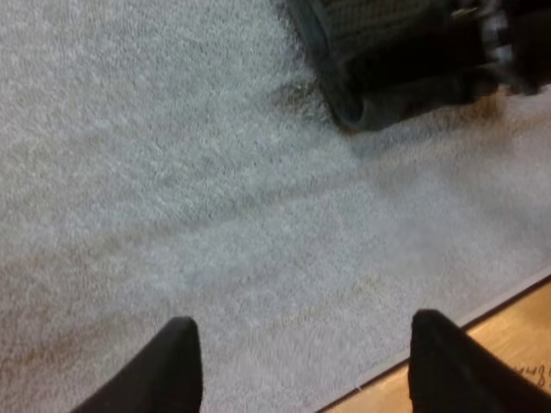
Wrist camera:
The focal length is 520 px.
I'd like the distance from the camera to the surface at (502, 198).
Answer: around 43.6 cm
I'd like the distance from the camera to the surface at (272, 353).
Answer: around 33.5 cm
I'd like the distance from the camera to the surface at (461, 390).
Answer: around 8.4 cm
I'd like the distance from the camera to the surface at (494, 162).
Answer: around 43.7 cm
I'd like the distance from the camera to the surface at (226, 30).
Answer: around 35.0 cm
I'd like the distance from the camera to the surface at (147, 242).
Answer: around 31.1 cm
